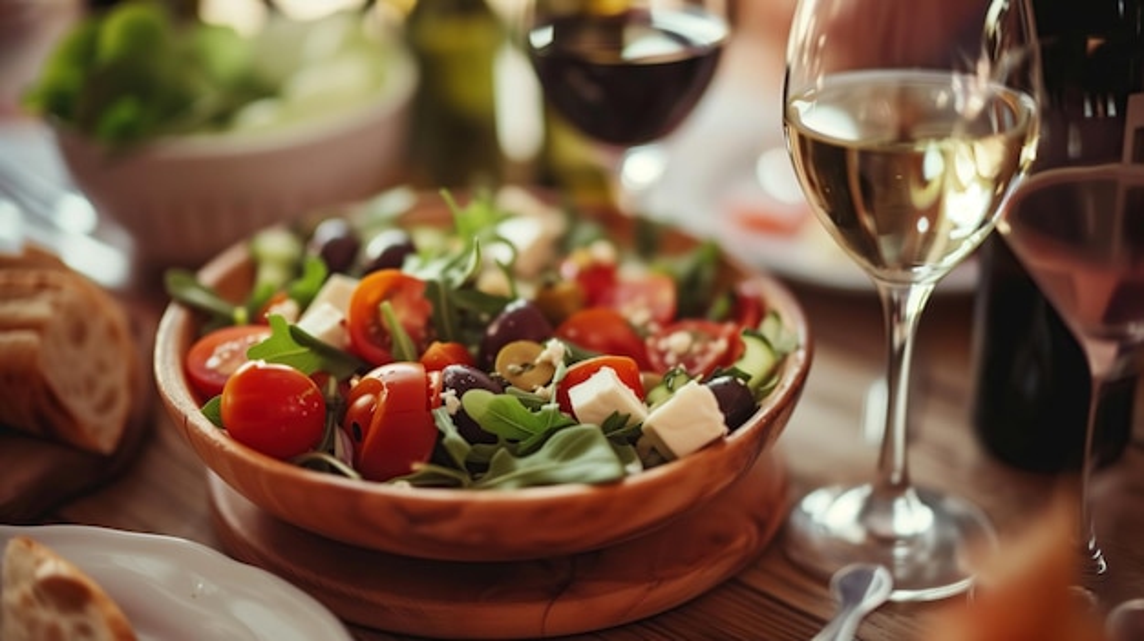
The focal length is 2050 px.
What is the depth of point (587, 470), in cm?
67.0
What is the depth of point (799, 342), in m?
0.766
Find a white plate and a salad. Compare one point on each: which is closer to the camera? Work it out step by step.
White plate: at (755, 189), depth ≈ 104.6 cm
Salad: at (479, 347), depth ≈ 77.3 cm
Compare the depths: 77.3 < 104.6
Answer: salad
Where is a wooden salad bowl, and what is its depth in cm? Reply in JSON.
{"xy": [477, 506], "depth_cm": 66.0}
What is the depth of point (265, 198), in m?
0.971
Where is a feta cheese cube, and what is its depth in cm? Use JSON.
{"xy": [684, 422], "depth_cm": 69.0}
